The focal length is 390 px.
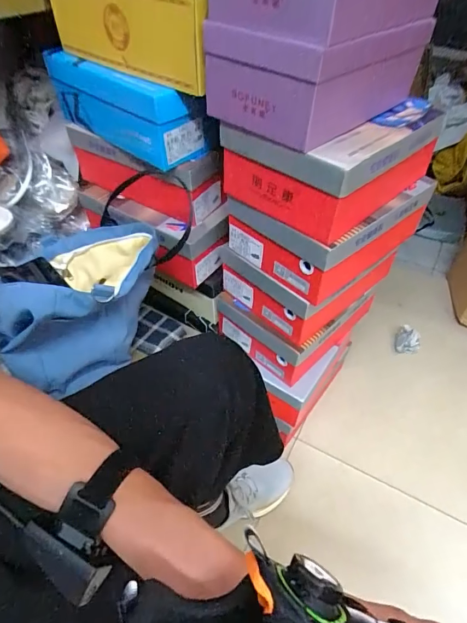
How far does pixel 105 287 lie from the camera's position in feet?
1.707

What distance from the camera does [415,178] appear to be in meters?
0.626

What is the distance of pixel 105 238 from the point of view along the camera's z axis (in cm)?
66.9

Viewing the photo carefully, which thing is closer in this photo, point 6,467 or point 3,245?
point 6,467

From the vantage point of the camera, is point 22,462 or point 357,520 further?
point 357,520

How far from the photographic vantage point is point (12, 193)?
0.747m

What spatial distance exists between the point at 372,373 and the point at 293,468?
33.5 centimetres

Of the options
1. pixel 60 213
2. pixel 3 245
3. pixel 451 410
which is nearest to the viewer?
pixel 3 245

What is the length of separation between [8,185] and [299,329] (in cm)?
61.2

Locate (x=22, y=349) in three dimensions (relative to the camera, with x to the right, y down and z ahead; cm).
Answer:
(-30.6, 5.4, 56.1)

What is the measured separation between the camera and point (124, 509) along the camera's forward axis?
281mm

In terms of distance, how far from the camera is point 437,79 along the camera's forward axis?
156.4 cm

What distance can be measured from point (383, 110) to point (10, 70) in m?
0.752

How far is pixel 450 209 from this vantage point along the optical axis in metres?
1.627

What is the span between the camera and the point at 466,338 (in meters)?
1.141

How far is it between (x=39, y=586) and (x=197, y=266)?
1.691ft

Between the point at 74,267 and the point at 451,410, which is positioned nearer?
the point at 74,267

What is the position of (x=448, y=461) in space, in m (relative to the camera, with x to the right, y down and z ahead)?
(0.499, 0.348, 0.898)

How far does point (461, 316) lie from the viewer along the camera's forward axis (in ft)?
3.759

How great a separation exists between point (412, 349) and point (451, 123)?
969 mm

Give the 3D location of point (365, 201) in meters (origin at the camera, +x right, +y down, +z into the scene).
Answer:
(0.179, -0.150, 0.528)

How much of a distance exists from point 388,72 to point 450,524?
2.693 ft

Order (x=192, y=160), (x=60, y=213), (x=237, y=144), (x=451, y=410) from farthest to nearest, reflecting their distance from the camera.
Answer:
1. (x=451, y=410)
2. (x=60, y=213)
3. (x=192, y=160)
4. (x=237, y=144)
